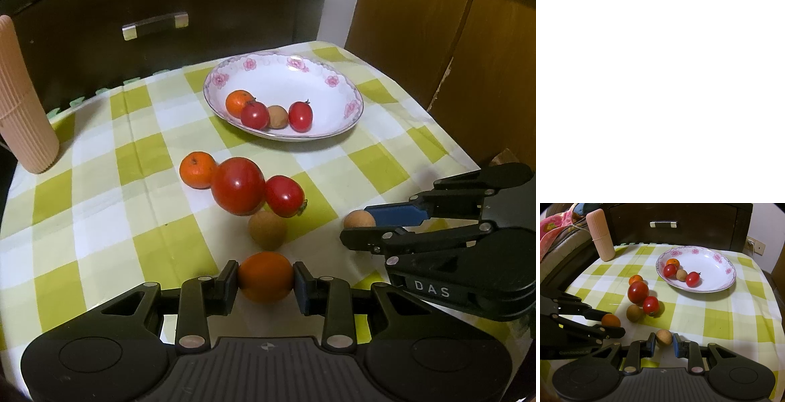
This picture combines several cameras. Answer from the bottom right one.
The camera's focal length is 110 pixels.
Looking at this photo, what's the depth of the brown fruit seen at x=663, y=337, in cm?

~13.4 cm

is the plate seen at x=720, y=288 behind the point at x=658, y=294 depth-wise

No

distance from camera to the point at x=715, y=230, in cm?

~26.1 cm

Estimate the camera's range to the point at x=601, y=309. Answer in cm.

~21.9 cm

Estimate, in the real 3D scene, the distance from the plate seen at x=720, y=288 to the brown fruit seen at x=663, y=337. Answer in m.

~0.133 m

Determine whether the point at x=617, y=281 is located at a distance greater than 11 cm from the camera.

Yes

